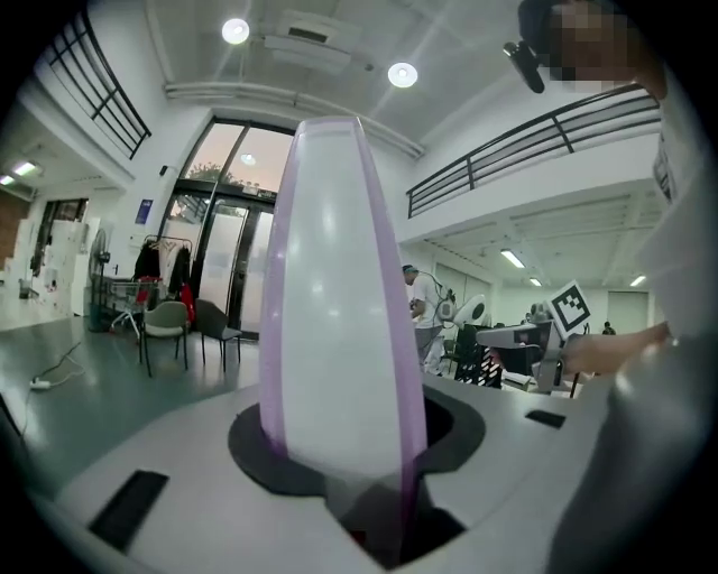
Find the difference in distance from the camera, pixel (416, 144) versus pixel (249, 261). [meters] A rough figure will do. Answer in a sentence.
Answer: Depth difference is 0.5 m.
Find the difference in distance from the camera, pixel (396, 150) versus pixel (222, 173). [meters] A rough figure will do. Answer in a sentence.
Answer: Depth difference is 1.1 m.
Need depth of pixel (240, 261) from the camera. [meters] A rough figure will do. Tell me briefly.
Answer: About 2.6 m.
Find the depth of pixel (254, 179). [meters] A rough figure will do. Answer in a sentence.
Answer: I'd say 2.7 m.
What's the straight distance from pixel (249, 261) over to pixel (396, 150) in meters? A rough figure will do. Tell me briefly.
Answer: Approximately 4.2 m.
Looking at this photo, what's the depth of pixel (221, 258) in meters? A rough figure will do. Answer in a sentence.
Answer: I'd say 2.5 m.
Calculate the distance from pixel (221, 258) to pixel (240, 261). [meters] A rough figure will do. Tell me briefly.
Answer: Looks like 0.4 m.
